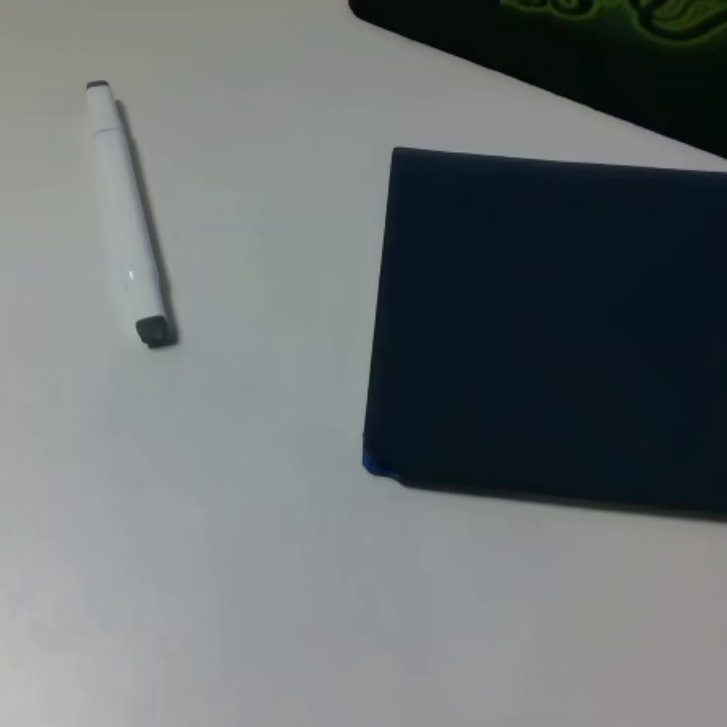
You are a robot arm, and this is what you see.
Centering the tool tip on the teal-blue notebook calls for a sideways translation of 0.113m to the right.
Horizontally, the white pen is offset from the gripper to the left.
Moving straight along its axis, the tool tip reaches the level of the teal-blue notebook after 0.267m.
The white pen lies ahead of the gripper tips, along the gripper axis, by 0.314m.
